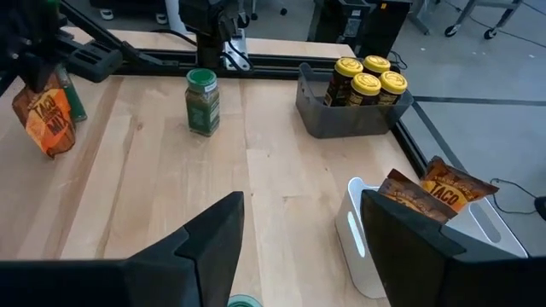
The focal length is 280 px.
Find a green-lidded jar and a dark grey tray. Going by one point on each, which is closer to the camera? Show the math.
Green-lidded jar: pixel (201, 92), depth ≈ 41.9 cm
Dark grey tray: pixel (336, 122), depth ≈ 48.9 cm
Depths: 41.9 < 48.9
Closer to the camera: green-lidded jar
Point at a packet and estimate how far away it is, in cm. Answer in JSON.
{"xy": [398, 188], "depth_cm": 33.1}
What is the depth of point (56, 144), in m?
0.408
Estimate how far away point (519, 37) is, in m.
3.443
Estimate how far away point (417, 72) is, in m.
2.529
